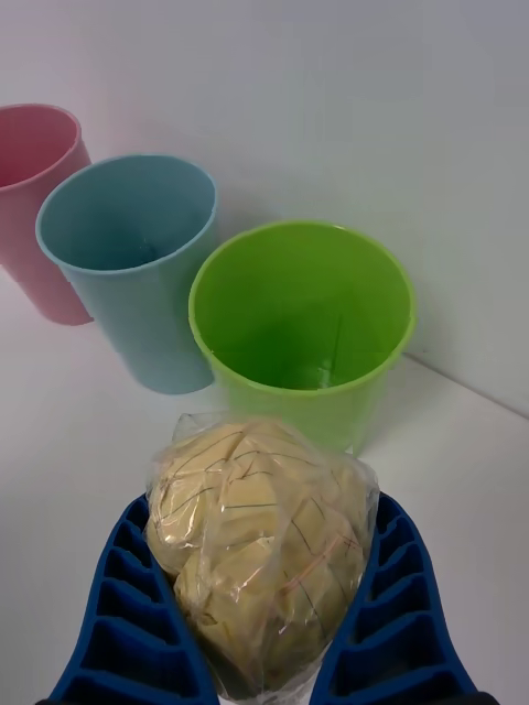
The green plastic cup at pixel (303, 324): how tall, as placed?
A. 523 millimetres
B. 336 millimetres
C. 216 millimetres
C.

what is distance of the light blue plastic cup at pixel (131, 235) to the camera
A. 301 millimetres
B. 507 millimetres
B.

